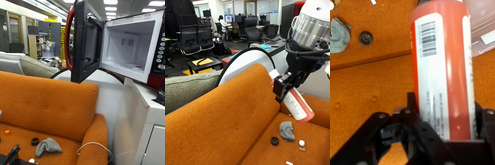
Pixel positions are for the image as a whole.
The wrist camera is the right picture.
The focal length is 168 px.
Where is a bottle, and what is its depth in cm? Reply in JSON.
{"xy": [431, 75], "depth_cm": 12.5}
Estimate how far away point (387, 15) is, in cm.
73.3
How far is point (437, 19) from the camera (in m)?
0.123
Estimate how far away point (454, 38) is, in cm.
12.3
